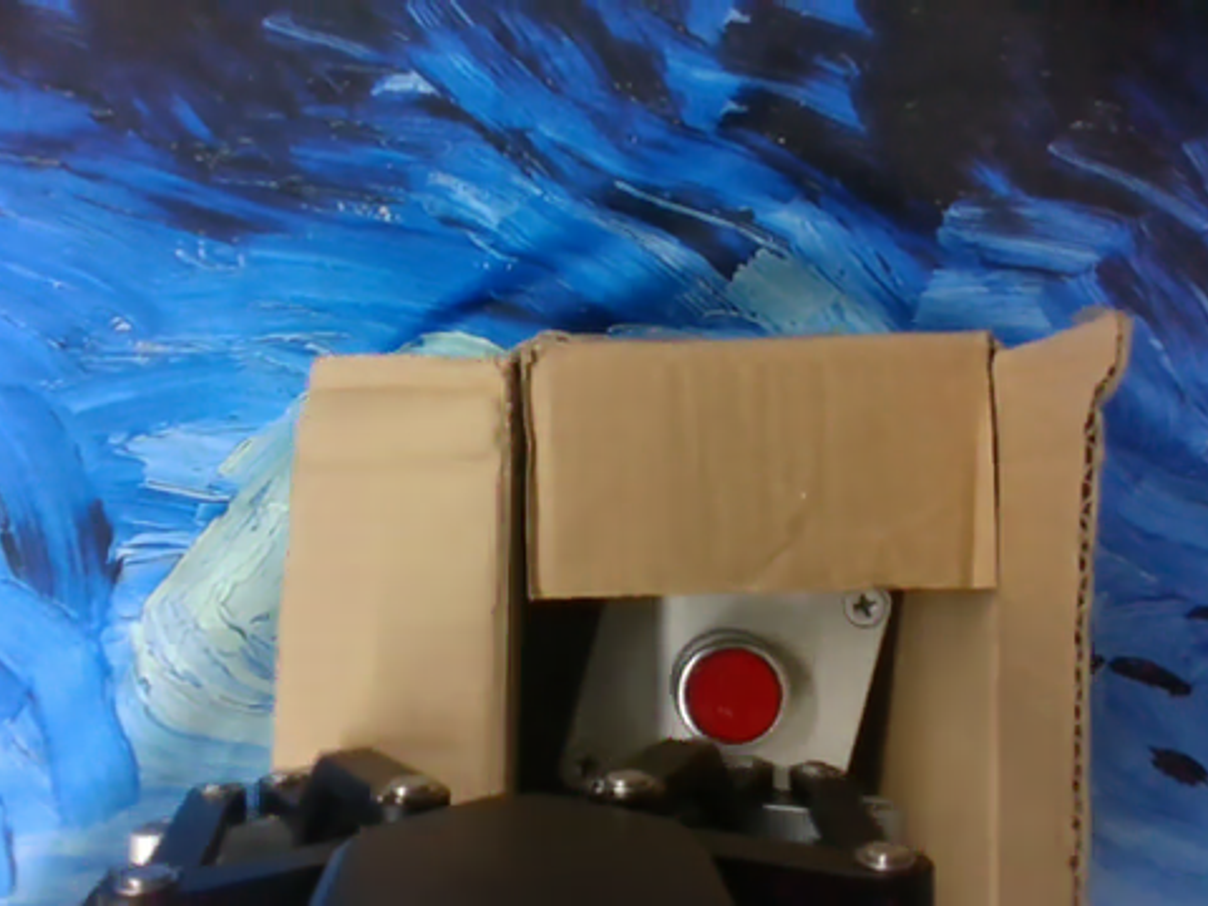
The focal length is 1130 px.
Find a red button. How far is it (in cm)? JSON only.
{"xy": [728, 683], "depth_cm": 28.8}
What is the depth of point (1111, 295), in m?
0.390
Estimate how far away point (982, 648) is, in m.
0.252
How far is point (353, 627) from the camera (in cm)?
25.1
